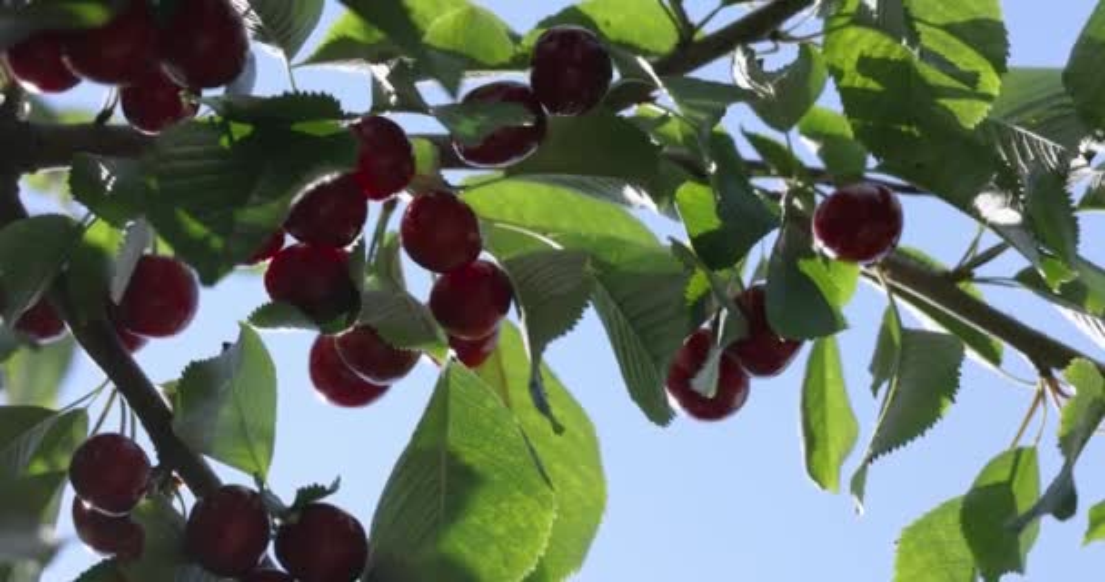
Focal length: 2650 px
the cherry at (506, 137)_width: 0.8 inches
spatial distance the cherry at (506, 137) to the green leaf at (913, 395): 5.3 inches
